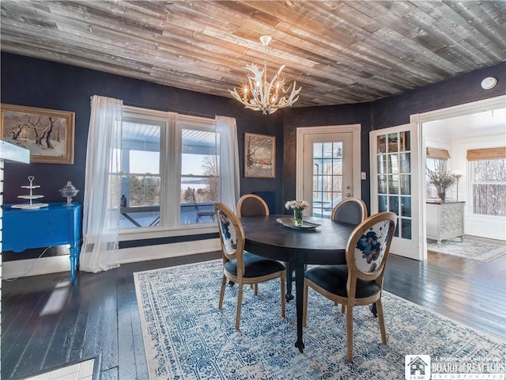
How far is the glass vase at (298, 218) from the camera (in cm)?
234.2
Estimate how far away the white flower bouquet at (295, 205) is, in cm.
230.7
